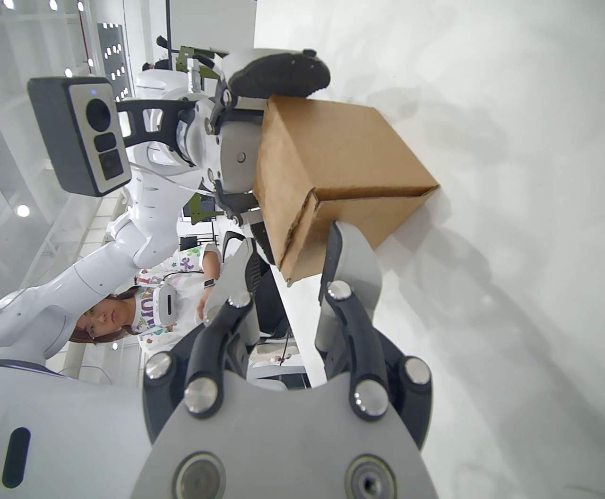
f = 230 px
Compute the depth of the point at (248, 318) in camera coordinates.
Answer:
In camera coordinates, the point at (248, 318) has a depth of 82 millimeters.
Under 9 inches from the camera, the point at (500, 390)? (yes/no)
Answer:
Yes
